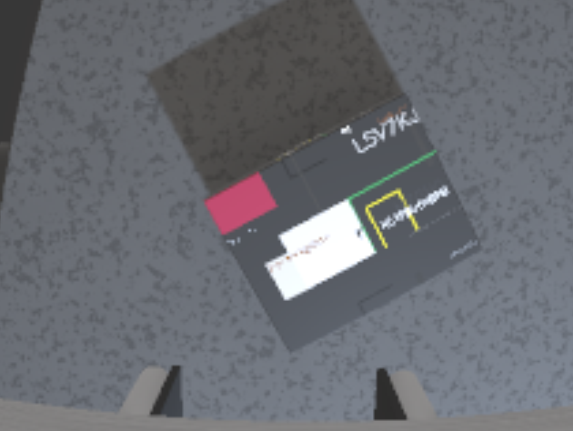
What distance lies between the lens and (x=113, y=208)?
0.376m

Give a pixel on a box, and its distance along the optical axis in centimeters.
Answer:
(345, 222), 32.7 centimeters

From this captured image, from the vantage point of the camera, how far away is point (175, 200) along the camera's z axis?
1.233 ft

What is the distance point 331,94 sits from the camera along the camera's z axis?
0.368 meters

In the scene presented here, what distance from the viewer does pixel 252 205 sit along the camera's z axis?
0.325 m

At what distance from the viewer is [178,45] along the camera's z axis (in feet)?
1.186

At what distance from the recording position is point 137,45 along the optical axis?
361 mm

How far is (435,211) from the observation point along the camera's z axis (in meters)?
0.327

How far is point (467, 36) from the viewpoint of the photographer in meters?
0.364
